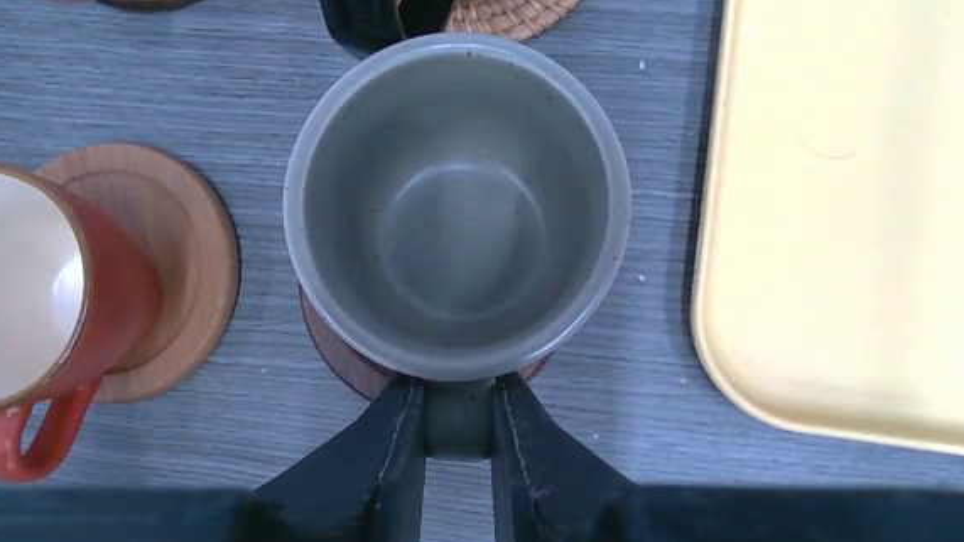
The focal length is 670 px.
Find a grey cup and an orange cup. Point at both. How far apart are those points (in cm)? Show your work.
Grey cup: at (456, 193), depth: about 15.5 cm
Orange cup: at (48, 294), depth: about 16.9 cm
Offset across the image: about 10.8 cm
Depth offset = 16.9 - 15.5 = 1.4 cm
Distance = sqrt(offset across the image^2 + depth offset^2) = sqrt(10.8^2 + 1.4^2) = 10.9 cm
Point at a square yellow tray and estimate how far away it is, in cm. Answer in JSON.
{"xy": [855, 311], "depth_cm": 20.5}
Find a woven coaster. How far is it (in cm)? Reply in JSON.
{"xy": [524, 0], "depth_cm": 21.6}
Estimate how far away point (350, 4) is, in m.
0.125
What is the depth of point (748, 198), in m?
0.209
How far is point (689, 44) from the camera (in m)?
0.217
